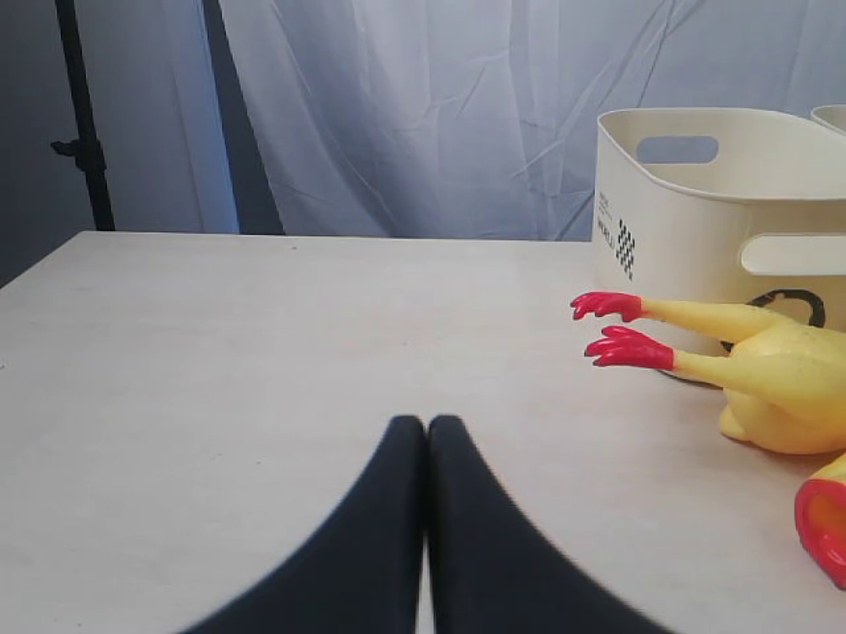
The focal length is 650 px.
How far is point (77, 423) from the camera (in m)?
0.43
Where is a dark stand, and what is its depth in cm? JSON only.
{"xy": [86, 151], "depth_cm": 77.1}
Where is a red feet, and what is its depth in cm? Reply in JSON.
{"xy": [603, 304], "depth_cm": 39.0}
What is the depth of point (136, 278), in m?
0.62
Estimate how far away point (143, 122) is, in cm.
102.5
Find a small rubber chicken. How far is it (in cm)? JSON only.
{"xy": [780, 377], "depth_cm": 35.3}
